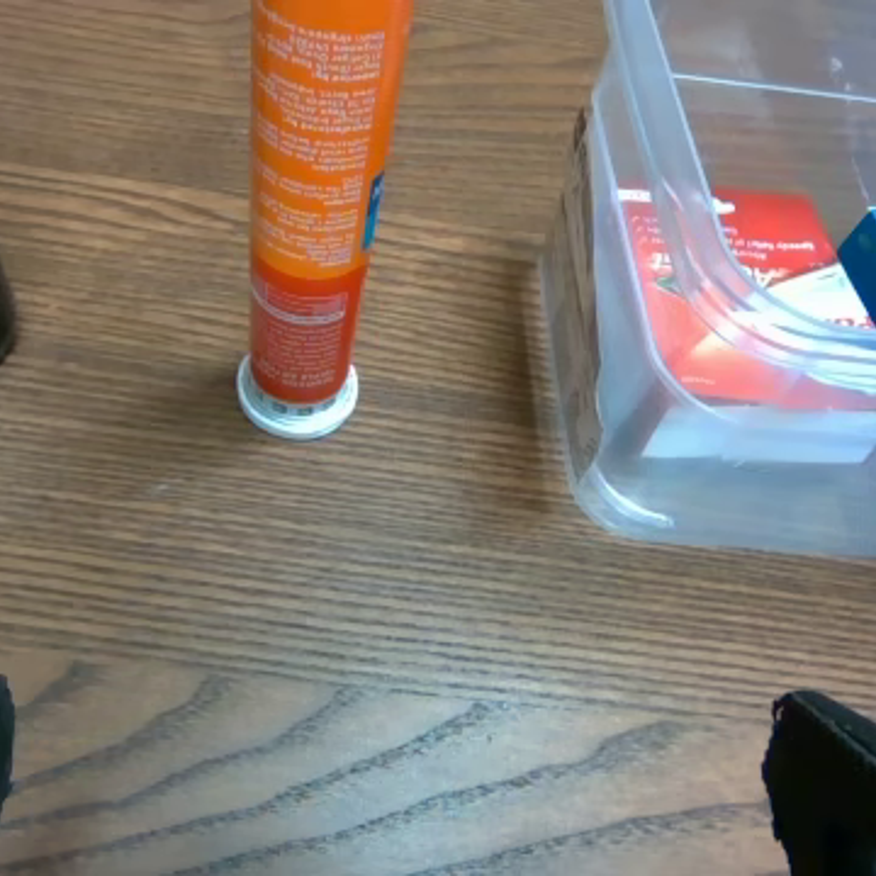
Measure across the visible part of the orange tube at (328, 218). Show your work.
Physical span ≈ 2.5 cm
Endpoints: (250, 215), (374, 220)
Apparent span = √((374 - 250)² + (220 - 215)²) = 124 px
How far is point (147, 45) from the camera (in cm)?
30.5
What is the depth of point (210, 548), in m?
0.201
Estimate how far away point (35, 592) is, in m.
0.189
